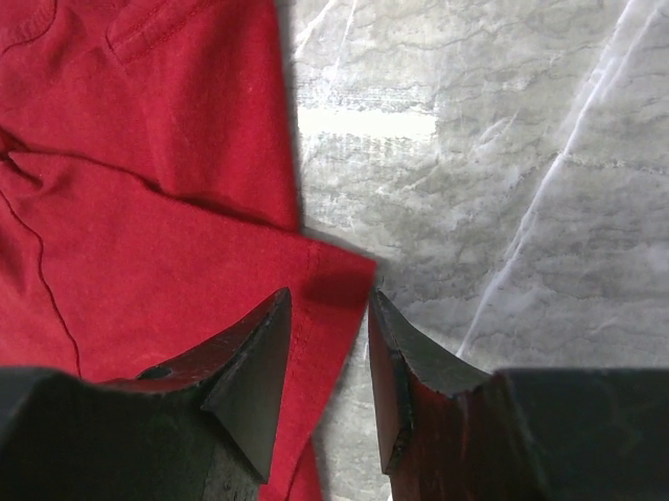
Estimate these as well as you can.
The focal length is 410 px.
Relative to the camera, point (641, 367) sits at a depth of 4.8 in.
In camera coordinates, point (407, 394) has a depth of 2.4 in.
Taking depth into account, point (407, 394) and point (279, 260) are 4.1 in apart.
